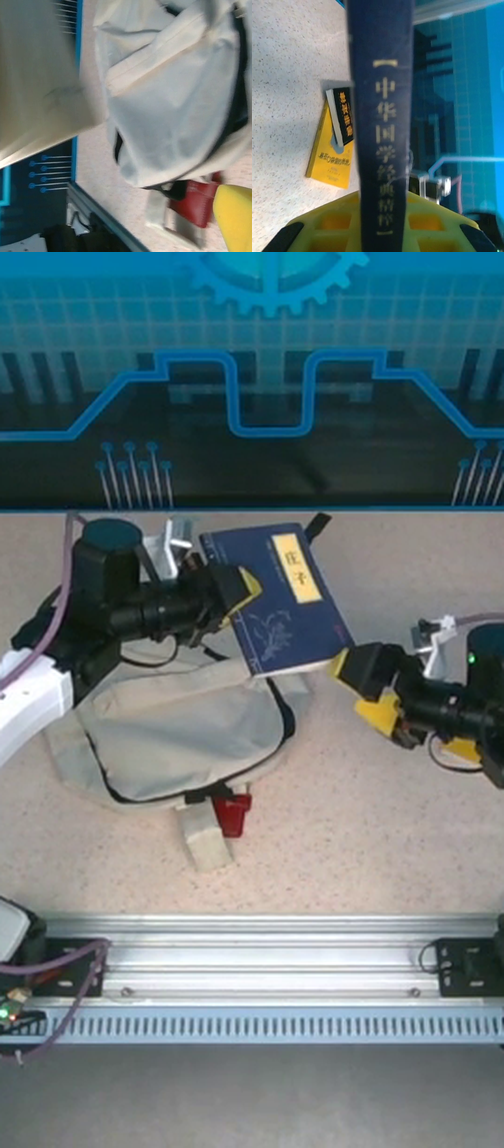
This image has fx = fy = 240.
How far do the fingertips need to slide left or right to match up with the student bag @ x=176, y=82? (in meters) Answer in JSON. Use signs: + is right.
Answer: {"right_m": 0.104}
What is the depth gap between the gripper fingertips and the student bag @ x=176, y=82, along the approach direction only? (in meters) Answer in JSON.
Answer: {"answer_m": 0.217}
